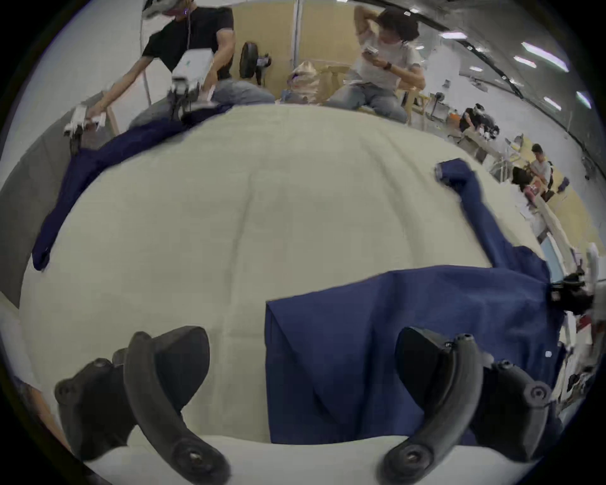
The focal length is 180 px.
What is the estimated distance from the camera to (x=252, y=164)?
25.2 centimetres

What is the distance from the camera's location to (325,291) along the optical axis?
131mm

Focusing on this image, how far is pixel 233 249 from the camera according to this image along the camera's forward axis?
0.522 feet

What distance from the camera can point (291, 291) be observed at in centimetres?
13.9

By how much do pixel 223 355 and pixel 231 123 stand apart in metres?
0.520

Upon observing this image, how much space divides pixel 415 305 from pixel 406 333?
0.052 m

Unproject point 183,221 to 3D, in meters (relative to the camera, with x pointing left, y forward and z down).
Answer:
(0.138, 0.177, -0.025)

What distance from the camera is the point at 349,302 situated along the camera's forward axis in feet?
0.397

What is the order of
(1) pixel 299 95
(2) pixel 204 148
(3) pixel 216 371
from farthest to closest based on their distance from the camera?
(1) pixel 299 95 > (2) pixel 204 148 > (3) pixel 216 371

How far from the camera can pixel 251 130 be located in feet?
1.151

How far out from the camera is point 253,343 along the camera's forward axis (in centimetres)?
11.2

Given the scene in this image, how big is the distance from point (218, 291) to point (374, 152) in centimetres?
35.8

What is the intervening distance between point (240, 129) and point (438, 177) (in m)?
0.449

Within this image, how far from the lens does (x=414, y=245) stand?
17.4cm

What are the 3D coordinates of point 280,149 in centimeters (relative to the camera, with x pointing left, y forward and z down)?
(3.9, 28.5, -16.4)

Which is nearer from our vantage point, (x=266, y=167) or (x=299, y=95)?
(x=266, y=167)

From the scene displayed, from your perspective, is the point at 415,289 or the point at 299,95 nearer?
the point at 415,289

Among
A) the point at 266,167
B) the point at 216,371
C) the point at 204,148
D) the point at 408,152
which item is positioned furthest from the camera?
the point at 408,152

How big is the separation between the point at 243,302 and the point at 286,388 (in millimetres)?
72

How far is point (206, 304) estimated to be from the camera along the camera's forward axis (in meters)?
0.126

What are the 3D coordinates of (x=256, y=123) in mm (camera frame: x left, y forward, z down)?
(120, 385, -307)

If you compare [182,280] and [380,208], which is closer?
[182,280]

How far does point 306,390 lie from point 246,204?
0.187 m
